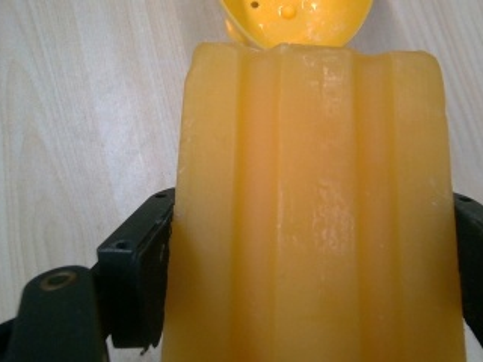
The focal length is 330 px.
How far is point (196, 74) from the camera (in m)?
0.08
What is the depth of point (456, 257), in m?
0.08
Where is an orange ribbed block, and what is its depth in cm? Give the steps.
Pixel: (313, 278)
Endpoints: (177, 202), (452, 202)
Size in pixels = 452 − 177 = 275 px
Actual size ≈ 6.6 cm
Distance from the camera = focal length × actual size / size in pixels = 330 × 6.6 / 275 = 7.9 cm
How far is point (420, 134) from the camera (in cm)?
8.1
